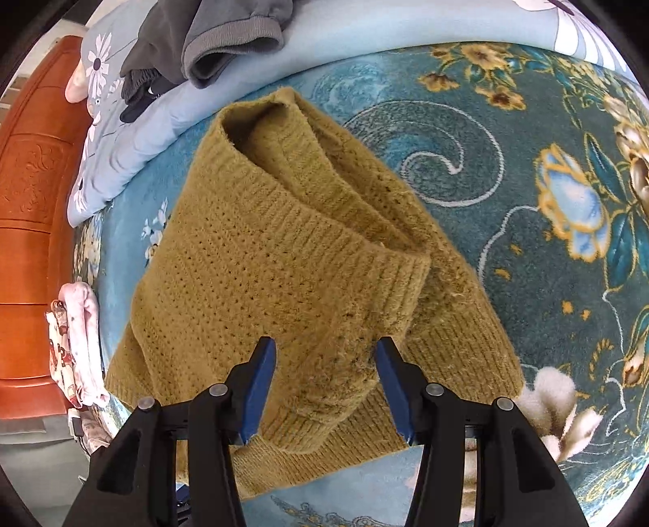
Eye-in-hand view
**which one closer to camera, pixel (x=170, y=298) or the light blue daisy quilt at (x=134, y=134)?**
pixel (x=170, y=298)

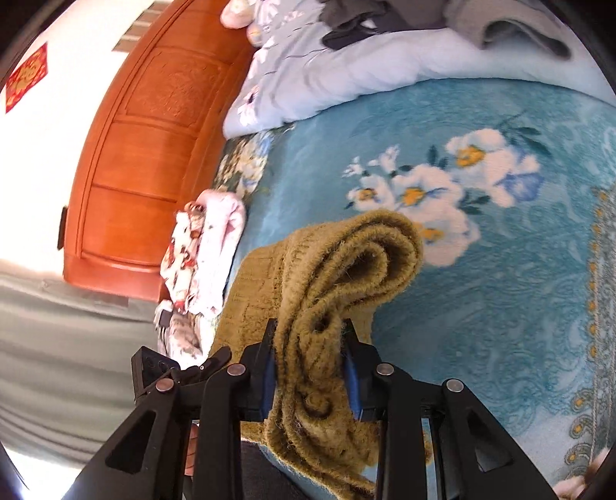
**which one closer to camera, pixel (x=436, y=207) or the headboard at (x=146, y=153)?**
pixel (x=436, y=207)

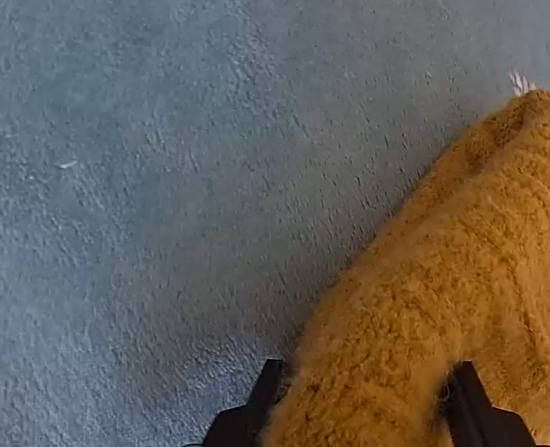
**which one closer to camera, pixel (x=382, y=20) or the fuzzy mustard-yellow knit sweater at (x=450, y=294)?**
the fuzzy mustard-yellow knit sweater at (x=450, y=294)

